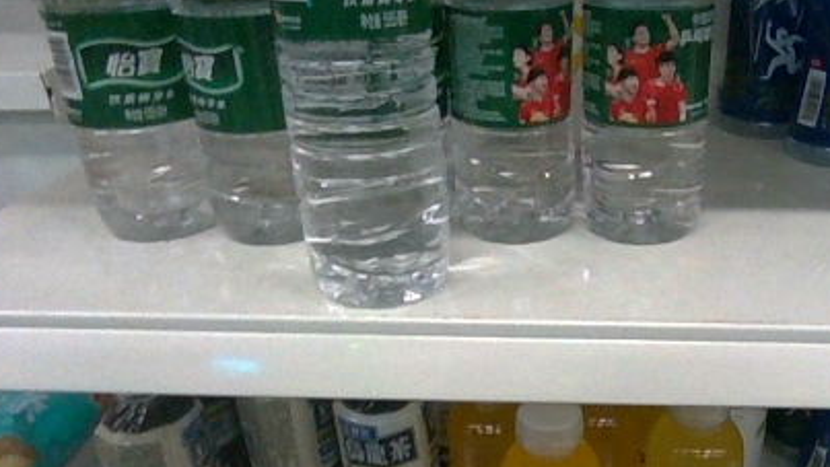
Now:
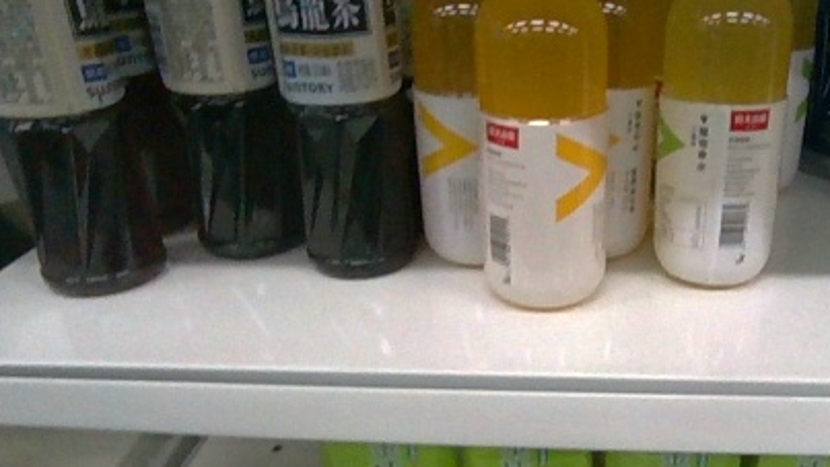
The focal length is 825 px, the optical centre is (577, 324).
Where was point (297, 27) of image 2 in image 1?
[363, 461]
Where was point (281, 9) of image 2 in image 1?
[351, 449]
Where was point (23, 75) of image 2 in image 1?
out of view
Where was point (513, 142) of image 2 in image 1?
out of view
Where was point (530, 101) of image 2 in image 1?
out of view
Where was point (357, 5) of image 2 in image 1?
[409, 444]
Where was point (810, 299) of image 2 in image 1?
out of view
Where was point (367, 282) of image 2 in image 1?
out of view
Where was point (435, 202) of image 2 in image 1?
out of view
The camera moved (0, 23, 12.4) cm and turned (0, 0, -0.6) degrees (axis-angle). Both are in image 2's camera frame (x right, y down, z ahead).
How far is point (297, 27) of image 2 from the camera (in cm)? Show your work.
In image 1: (363, 461)
Lens distortion: small
Without the rotation = (363, 461) rotated by (0, 0, 0.6) degrees = (362, 459)
Shift in y = 459 - 27 = 432 px
Pixels from centre = 459 - 324 = 135 px
Depth = (focal length * move down - pixels from centre * move ahead) / shift = (825 * 23 - 135 * 12.4) / 432 = (18975 - 1674) / 432 = 17301 / 432 = 40.0 cm
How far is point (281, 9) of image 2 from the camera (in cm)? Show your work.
In image 1: (351, 449)
Lens distortion: small
Without the rotation = (351, 449) rotated by (0, 0, 0.6) degrees = (350, 447)
Shift in y = 447 - 9 = 438 px
Pixels from centre = 447 - 324 = 123 px
Depth = (focal length * move down - pixels from centre * move ahead) / shift = (825 * 23 - 123 * 12.4) / 438 = (18975 - 1525.2) / 438 = 17449.8 / 438 = 39.8 cm
